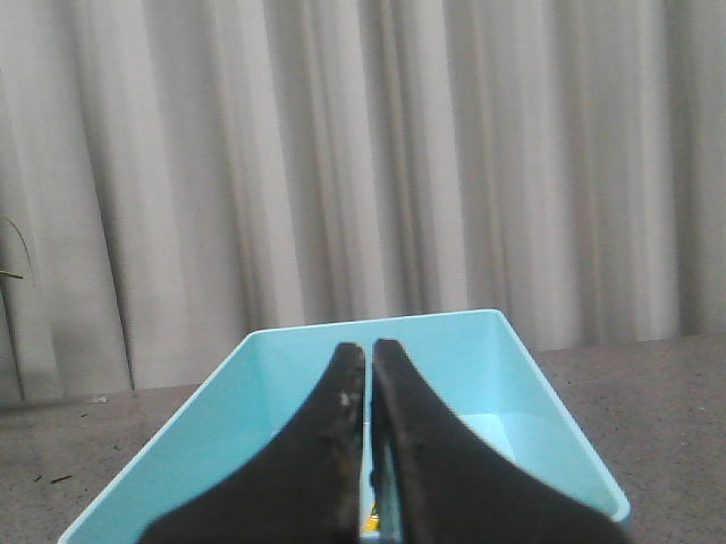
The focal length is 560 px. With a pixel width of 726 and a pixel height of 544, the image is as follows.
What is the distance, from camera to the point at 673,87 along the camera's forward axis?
2.205 feet

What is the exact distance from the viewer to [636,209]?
69.8cm

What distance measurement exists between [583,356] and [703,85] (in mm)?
357

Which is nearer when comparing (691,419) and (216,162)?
(691,419)

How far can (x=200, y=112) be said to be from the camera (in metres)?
0.681

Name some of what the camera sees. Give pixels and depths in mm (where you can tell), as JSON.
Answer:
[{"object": "blue box", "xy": [285, 387], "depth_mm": 541}, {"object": "yellow beetle", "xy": [371, 527]}]

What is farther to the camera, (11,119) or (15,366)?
(15,366)

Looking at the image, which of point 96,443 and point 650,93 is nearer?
point 96,443

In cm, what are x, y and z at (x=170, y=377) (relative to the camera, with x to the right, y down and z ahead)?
(-24.8, 16.5, 72.3)

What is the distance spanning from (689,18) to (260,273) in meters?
0.606

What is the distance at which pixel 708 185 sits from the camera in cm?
69.1

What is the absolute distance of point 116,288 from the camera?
2.338 feet

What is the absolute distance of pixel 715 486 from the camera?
15.88 inches

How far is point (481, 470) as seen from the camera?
0.219 ft

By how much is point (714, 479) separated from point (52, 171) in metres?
0.727

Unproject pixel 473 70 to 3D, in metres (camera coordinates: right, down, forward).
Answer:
(0.136, -0.221, 0.696)

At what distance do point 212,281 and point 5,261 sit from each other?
25.5 centimetres

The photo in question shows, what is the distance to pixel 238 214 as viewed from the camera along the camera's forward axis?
2.341 feet
